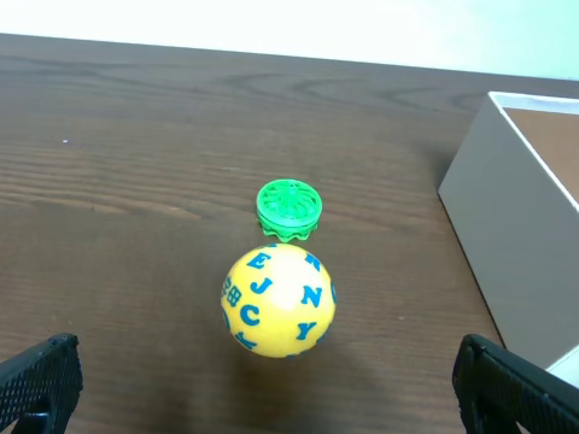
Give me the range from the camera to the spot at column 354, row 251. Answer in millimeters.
311 millimeters

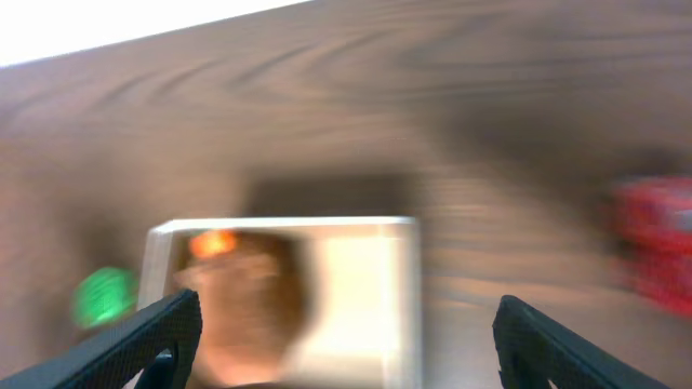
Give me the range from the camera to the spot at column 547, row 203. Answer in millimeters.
300 millimeters

